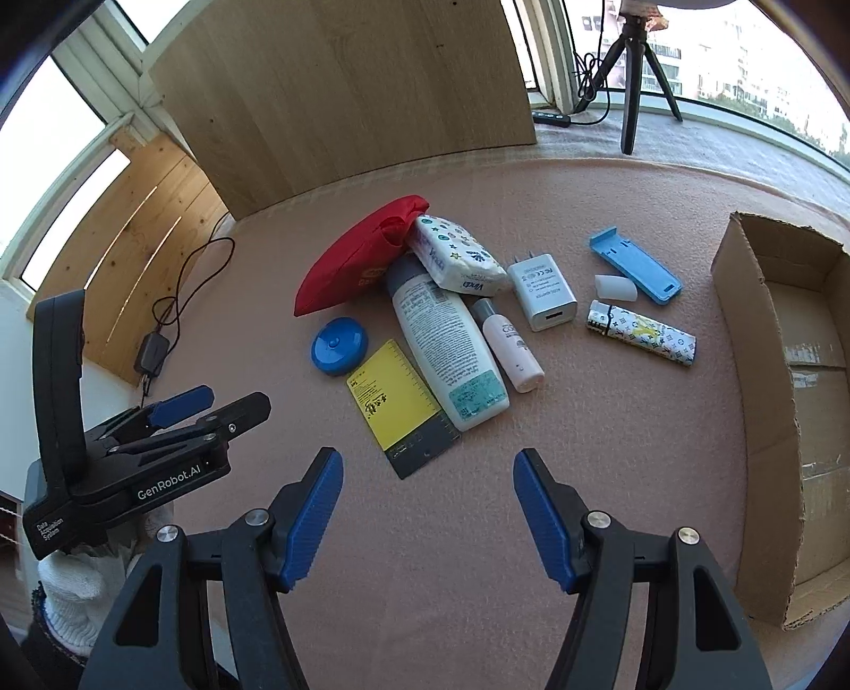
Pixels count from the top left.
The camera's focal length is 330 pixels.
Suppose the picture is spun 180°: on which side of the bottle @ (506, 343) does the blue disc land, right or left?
Right.

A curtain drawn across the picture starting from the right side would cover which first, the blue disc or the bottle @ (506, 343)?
The bottle.

